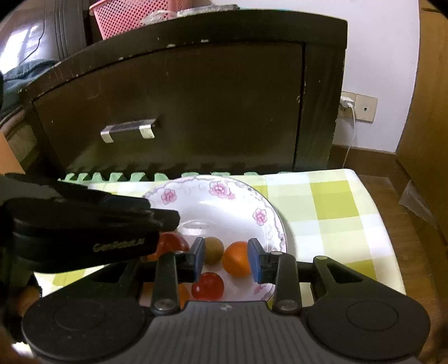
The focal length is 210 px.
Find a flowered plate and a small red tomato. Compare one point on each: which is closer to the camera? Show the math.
Flowered plate: pixel (269, 221), depth ~ 20.3 cm
Small red tomato: pixel (208, 286), depth ~ 16.4 cm
Comparison: 16.4 < 20.3
Closer to the camera: small red tomato
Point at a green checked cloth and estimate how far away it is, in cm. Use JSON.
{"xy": [333, 204], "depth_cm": 23.3}
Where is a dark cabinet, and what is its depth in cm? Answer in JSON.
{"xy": [196, 106], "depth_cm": 23.8}
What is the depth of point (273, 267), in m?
0.10
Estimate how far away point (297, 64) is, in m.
0.18
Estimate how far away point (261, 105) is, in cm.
22.5
